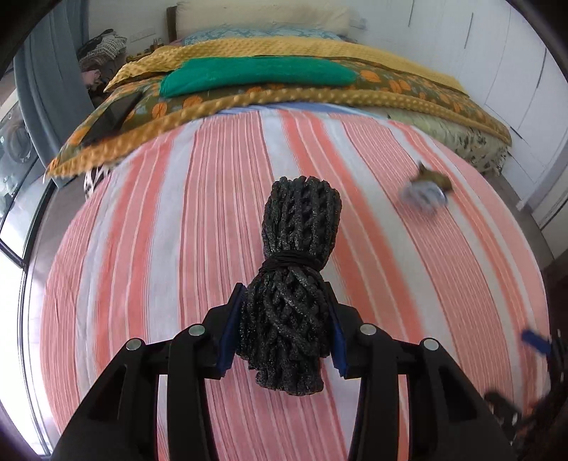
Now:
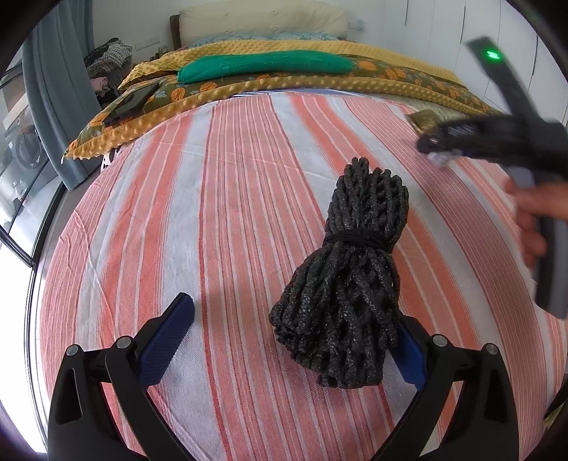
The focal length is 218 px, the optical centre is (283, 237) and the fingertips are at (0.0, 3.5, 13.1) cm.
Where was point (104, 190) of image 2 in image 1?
[82, 238]
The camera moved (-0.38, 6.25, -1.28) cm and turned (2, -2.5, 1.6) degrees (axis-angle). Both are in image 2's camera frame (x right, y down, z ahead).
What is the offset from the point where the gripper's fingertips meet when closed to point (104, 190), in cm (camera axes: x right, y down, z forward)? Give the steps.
In image 1: (82, 238)
Lens distortion: too large to triangulate
Estimated depth ≈ 17.0 cm
Right of the camera ≈ -19.0 cm
Down from the camera ≈ -5.0 cm
Offset = (right, down, depth) − fingertips = (-19.0, -5.0, 17.0) − (0.0, 3.5, 13.1) = (-19.0, -8.5, 3.9) cm
Between the fingers? no
